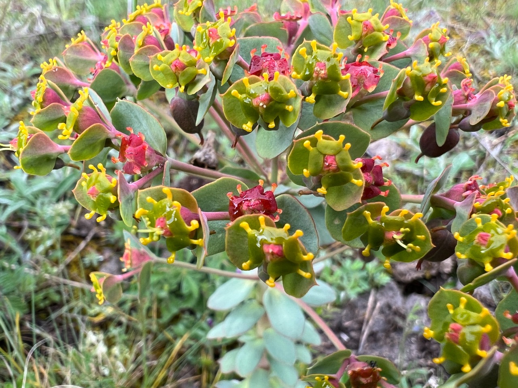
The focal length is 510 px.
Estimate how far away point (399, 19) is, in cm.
11.7
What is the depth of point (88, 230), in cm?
20.1
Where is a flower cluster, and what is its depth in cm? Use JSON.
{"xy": [273, 250], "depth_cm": 8.2}
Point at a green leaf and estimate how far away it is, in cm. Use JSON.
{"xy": [298, 221], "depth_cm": 9.6}
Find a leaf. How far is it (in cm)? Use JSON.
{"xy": [240, 319], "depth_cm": 14.4}
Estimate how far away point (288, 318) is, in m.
0.135
